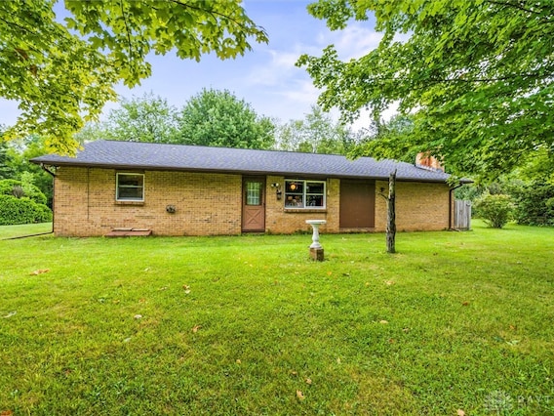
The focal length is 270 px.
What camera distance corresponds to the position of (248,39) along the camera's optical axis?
3.10 m

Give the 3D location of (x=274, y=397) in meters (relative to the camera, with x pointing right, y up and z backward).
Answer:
(-0.02, -1.39, -1.97)

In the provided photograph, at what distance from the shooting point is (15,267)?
5184 mm

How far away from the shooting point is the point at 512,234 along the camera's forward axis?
11218 millimetres

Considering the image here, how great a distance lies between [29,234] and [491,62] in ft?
45.8

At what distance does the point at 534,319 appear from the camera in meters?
3.22

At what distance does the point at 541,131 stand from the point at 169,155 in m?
11.4

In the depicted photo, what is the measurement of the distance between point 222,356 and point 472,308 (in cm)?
326

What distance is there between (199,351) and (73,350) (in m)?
1.14

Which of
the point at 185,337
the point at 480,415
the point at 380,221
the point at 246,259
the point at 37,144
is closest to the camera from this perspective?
the point at 480,415

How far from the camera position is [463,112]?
14.1 feet

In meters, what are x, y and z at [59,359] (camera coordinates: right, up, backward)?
(-1.87, -1.31, -2.35)

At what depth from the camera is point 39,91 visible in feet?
13.4

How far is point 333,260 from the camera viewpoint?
6.06m

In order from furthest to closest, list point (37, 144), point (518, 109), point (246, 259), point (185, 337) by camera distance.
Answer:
point (37, 144), point (246, 259), point (518, 109), point (185, 337)

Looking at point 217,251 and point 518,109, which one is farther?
point 217,251

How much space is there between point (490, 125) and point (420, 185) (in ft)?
29.8

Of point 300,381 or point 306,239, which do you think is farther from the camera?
point 306,239

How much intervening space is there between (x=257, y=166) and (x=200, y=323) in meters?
8.72

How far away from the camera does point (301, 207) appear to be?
11590 mm

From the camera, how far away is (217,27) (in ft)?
9.70

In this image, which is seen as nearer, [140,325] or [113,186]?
[140,325]

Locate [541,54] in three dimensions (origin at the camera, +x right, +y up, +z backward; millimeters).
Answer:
(3656, 2119, -3681)
